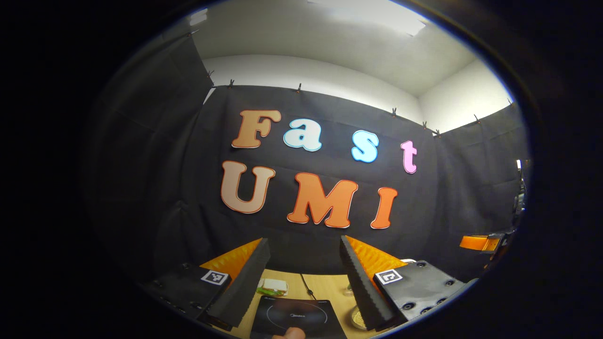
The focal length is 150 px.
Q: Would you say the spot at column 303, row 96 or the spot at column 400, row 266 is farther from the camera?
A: The spot at column 303, row 96.
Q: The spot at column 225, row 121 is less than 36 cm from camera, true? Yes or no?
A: No.
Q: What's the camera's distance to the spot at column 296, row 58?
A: Around 210.1 cm.
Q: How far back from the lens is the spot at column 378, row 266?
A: Around 7.6 cm.
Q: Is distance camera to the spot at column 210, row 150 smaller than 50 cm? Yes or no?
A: No.
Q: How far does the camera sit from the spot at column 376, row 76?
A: Around 218.5 cm.
